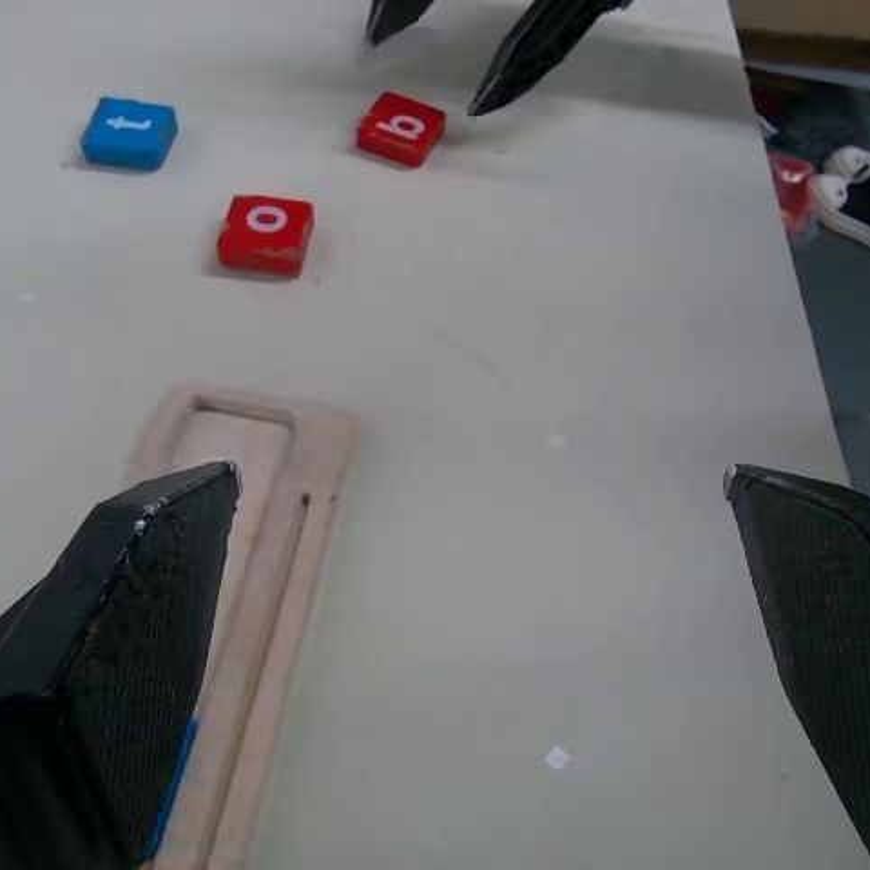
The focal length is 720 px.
Q: How far is the blue block @ (131, 135) away from the long narrow pale wooden tray @ (287, 448), in millimeters? A rough figure will do. Use a full sentence.
A: Taking depth into account, the blue block @ (131, 135) and the long narrow pale wooden tray @ (287, 448) are 148 mm apart.
Q: For a two-finger grasp, how wide is the blue block @ (131, 135), in millimeters? A rough figure will do. Use a full sentence.
A: In reality, the blue block @ (131, 135) is 31 mm wide.
